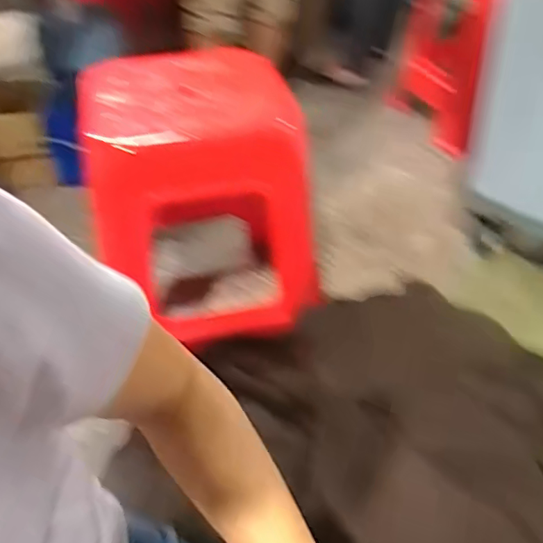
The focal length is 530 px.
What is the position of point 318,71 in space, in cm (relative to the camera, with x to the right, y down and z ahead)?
(19.7, -84.1, 224.2)

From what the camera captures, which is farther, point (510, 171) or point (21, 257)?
point (510, 171)

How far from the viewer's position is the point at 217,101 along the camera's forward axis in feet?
2.64

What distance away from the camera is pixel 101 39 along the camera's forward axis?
1686 mm

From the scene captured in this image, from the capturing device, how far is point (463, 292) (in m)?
1.36

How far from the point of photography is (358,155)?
174.5 centimetres

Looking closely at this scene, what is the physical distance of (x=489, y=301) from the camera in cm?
131.7

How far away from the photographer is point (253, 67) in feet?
2.84

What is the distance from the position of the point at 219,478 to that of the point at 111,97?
0.63 metres

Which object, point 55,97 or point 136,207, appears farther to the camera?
point 55,97

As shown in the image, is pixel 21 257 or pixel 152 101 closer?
pixel 21 257

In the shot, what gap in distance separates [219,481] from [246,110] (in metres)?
0.57

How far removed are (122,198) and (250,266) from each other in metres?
0.50

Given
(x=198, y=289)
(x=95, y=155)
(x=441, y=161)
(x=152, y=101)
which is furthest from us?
(x=441, y=161)

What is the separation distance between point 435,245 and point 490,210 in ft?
0.86

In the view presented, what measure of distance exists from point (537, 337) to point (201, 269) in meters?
0.78

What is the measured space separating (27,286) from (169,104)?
64.3 centimetres

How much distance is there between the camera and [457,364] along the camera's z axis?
80.1 cm

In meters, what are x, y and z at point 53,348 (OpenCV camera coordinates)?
(-0.095, 0.034, 0.234)

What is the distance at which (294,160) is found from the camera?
773mm

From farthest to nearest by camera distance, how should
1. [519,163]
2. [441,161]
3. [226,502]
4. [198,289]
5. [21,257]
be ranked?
[441,161]
[519,163]
[198,289]
[226,502]
[21,257]

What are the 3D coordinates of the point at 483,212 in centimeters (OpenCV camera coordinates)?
(47.2, -13.2, 118.8)

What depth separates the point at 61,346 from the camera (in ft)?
0.79
